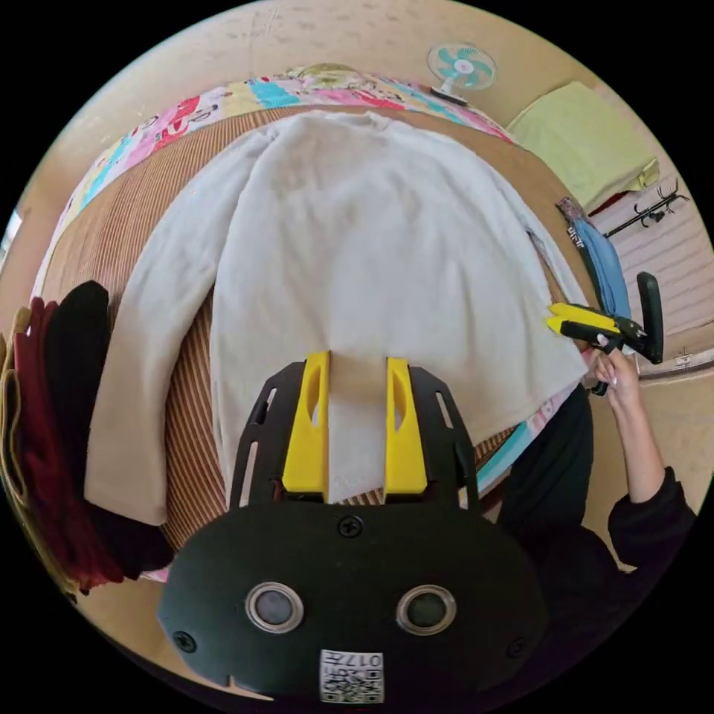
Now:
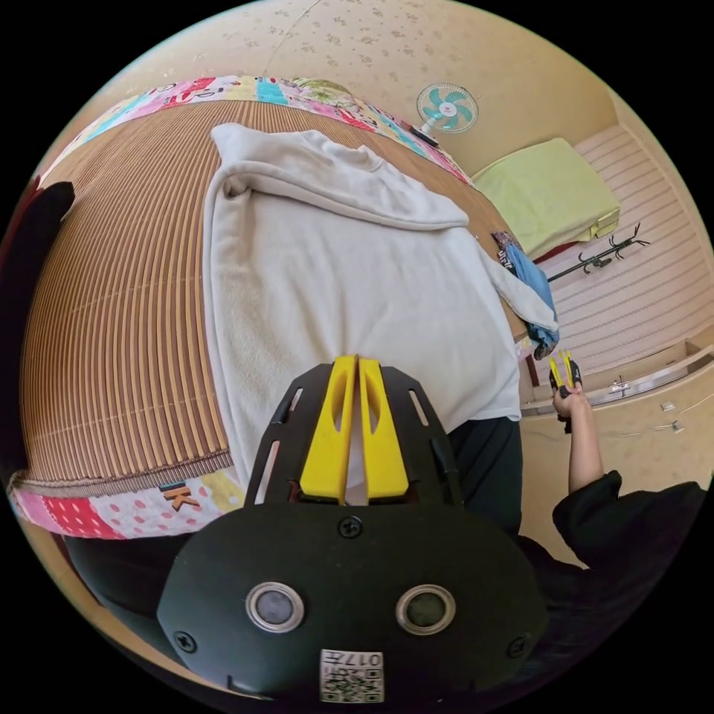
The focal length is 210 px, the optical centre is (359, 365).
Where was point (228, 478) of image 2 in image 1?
hidden
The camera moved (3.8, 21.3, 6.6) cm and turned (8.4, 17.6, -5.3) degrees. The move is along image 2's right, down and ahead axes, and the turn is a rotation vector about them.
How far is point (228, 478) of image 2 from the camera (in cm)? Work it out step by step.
Same point in image 1: hidden, so can't triangulate
Depth ≈ 17.0 cm
